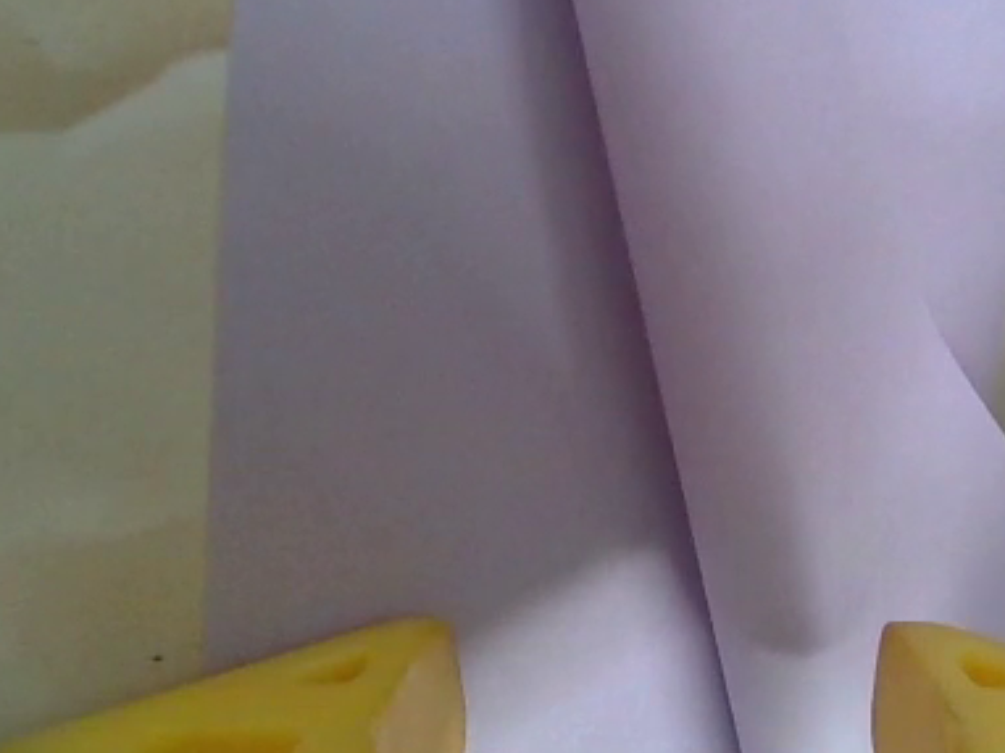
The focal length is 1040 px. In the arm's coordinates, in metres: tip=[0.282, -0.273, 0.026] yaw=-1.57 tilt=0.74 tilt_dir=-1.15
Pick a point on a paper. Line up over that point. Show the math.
Paper: pixel (440, 417)
Where the gripper would land: (579, 617)
Offset right in the image ≈ -0.015 m
Offset up in the image ≈ 0.023 m
Image right, in the arm's axes = (cos(yaw), sin(yaw)) = (cos(-1.57), sin(-1.57)) = (0.001, -1.000)
Image up, in the arm's axes = (-sin(yaw), cos(yaw)) = (1.000, 0.001)
Move = offset right · image right + offset up · image up = -0.015 · (0.001, -1.000) + 0.023 · (1.000, 0.001) = (0.023, 0.015) m
Target = tip + move = (0.282, -0.273) + (0.023, 0.015) = (0.305, -0.258) m
Distance to move = √(0.023² + 0.015²) = 0.027 m
Lined up before the move (within 0.02 m)? 0.027 ≥ 0.02, so no
